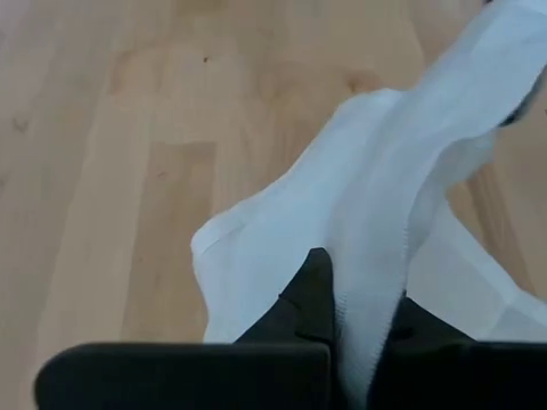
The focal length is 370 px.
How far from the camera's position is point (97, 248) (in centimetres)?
24.3

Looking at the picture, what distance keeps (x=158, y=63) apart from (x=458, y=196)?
0.893ft

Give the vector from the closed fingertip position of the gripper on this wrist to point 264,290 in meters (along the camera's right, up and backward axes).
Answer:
(-0.022, -0.030, -0.109)

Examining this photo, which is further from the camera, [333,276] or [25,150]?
[25,150]

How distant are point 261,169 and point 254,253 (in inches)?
2.84

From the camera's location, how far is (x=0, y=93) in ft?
1.009

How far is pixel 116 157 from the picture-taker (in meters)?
0.278

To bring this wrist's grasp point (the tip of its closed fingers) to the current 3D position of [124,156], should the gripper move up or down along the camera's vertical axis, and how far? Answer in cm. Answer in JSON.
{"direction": "up", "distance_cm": 5.6}

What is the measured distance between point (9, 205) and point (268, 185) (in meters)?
0.175

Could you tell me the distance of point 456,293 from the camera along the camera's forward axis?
22.0 centimetres

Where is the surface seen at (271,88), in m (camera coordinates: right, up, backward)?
(-0.001, 0.100, -0.317)

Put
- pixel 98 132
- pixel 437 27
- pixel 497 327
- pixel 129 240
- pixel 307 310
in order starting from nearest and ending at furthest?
pixel 307 310 → pixel 497 327 → pixel 129 240 → pixel 98 132 → pixel 437 27

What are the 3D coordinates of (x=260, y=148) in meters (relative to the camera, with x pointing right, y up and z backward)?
(-0.010, 0.043, -0.285)

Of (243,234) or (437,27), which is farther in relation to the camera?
(437,27)

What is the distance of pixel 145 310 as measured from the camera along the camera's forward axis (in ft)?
0.733

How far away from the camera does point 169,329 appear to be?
0.218 m

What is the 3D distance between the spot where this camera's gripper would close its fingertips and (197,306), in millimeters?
138

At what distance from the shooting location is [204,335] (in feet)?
0.711

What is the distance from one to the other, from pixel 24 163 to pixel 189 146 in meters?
0.117

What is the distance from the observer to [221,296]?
8.79 inches

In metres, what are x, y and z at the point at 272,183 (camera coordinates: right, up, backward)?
(0.000, 0.015, -0.259)

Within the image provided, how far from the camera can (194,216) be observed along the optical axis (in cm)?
25.5

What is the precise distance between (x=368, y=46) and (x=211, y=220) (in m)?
0.231

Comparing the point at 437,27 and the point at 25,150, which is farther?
the point at 437,27

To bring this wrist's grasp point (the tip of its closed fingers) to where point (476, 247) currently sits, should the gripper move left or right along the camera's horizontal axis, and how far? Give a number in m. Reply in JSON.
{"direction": "right", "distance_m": 0.119}

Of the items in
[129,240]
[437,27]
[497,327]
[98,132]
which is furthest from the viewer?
[437,27]
